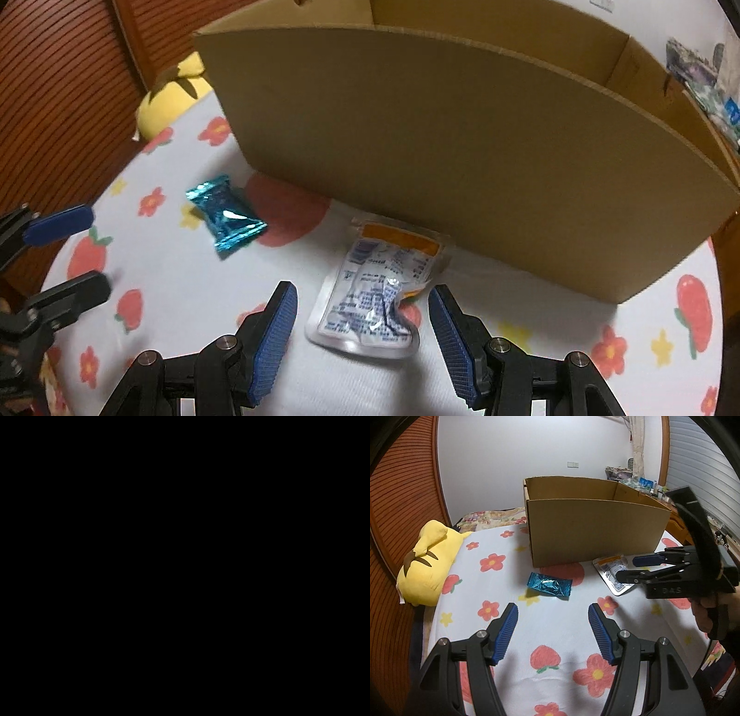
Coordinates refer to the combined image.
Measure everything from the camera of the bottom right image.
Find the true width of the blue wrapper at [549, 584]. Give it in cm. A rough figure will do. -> 3 centimeters
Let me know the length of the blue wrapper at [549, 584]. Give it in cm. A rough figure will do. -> 7 centimeters
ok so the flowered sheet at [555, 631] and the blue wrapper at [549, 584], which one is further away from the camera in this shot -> The blue wrapper
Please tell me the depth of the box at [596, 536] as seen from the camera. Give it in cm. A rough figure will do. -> 22 centimeters
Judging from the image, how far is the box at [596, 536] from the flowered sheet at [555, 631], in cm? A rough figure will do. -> 16 centimeters
